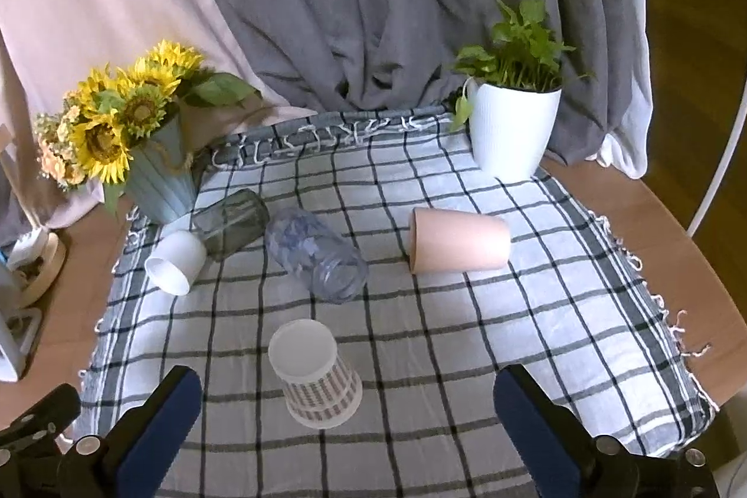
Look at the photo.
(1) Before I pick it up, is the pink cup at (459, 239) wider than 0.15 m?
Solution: Nope.
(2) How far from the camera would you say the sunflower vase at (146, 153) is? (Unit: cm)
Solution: I'd say 44.4 cm.
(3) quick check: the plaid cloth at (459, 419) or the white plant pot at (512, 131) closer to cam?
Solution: Pretty sure it's the plaid cloth.
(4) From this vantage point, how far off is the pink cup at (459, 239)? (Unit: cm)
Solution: Maybe 36.8 cm.
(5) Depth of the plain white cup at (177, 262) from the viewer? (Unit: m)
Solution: That's 0.408 m.
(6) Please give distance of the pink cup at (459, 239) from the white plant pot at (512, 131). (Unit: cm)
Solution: Somewhere around 21.0 cm.
